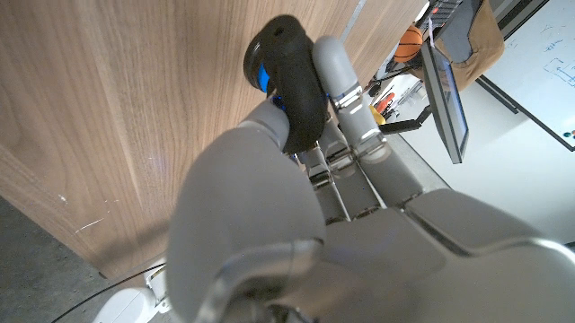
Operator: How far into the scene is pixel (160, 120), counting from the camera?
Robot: Around 24.9 cm.
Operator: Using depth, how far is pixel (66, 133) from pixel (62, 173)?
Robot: They're about 5.8 cm apart.
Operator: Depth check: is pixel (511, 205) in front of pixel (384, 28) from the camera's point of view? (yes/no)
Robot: No
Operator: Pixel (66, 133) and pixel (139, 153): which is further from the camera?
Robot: That would be pixel (139, 153).
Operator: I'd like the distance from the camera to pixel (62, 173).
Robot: It's 22.5 cm away.
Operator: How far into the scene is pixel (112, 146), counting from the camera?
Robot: The camera is 23.7 cm from pixel (112, 146).
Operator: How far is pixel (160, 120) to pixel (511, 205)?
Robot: Approximately 261.1 cm.
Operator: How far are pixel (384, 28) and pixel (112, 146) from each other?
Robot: Around 49.6 cm.
